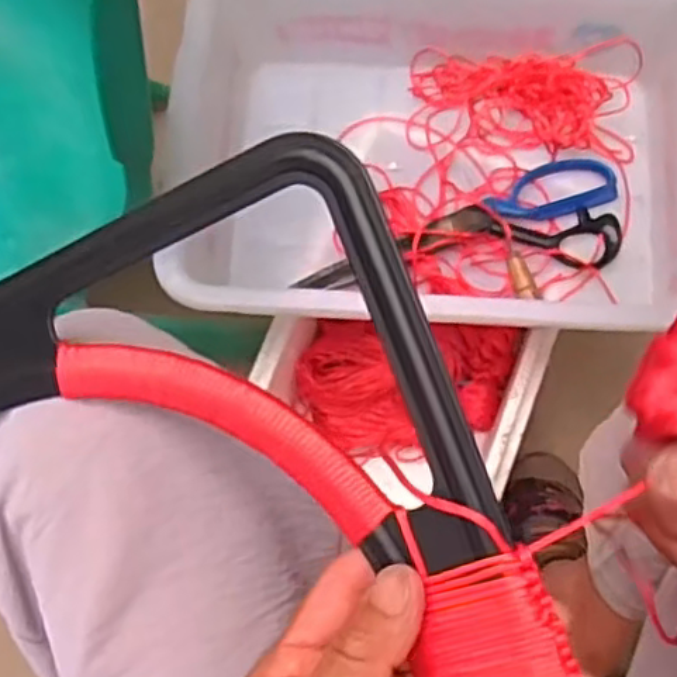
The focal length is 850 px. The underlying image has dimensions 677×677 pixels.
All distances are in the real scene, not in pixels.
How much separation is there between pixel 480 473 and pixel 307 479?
0.057m

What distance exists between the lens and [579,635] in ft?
1.992

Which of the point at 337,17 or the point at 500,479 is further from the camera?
the point at 337,17

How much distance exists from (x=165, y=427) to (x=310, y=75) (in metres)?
0.532

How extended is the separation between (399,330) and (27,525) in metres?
0.153

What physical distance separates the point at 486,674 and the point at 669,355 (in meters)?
0.115

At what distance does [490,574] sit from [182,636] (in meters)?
0.114

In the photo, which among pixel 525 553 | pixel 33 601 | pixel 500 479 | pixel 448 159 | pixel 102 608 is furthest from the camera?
pixel 448 159

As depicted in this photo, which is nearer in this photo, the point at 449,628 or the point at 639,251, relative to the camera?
the point at 449,628

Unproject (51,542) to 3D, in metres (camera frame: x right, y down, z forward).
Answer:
(-0.100, 0.072, 0.299)

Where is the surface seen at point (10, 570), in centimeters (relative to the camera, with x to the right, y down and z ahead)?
(-11.9, 8.5, 31.2)

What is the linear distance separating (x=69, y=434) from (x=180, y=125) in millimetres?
417

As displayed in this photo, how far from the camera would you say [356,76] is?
0.767 meters

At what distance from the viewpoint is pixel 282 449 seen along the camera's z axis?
10.95 inches

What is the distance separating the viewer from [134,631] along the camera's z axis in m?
0.289

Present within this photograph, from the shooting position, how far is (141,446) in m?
0.302

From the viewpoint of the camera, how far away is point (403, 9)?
2.376ft

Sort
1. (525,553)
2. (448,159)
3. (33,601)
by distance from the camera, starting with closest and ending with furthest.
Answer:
1. (525,553)
2. (33,601)
3. (448,159)

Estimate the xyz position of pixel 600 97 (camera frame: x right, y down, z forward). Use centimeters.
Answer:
(22.6, -20.6, 73.4)

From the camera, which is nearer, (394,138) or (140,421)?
(140,421)

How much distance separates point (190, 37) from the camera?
2.217 ft

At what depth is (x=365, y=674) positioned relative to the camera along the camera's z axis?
0.239 meters

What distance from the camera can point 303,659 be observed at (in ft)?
0.853
